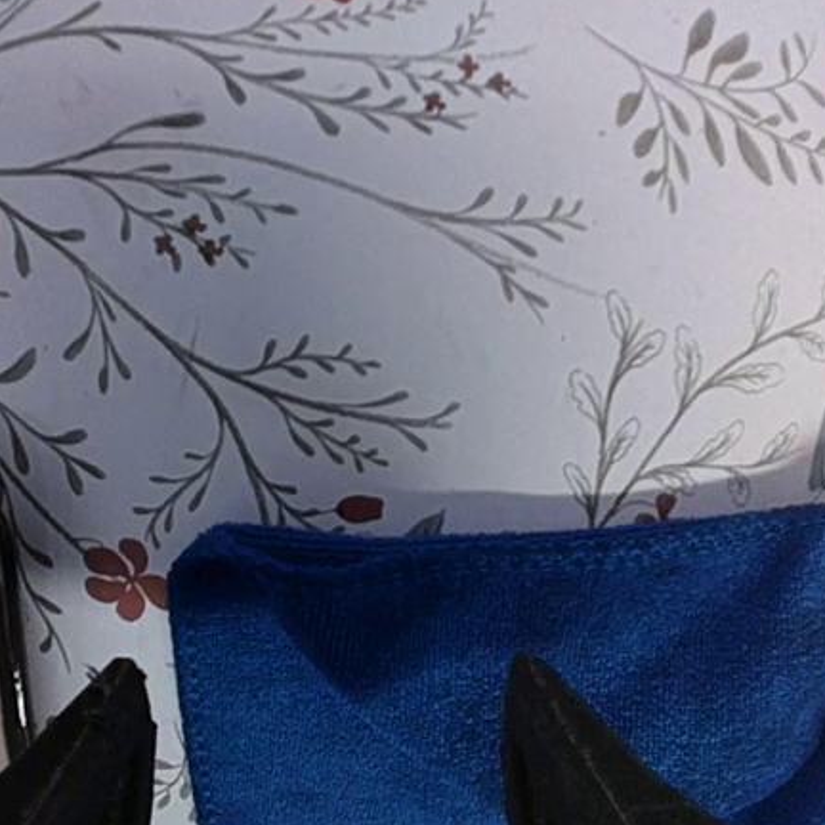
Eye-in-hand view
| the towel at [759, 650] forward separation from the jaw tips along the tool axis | 6 mm |
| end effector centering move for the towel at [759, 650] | right 87 mm, down 9 mm |
